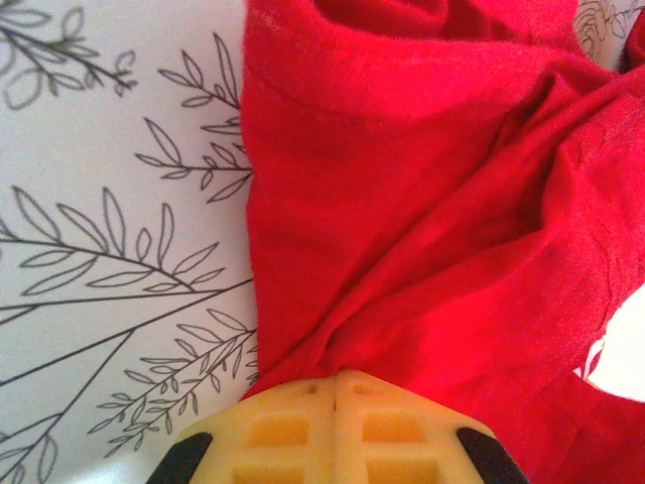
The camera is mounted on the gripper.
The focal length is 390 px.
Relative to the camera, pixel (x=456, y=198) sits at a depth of 3.6 inches.
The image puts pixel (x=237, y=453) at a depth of 2.3 inches.
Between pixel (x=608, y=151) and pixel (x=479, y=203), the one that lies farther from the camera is pixel (x=608, y=151).
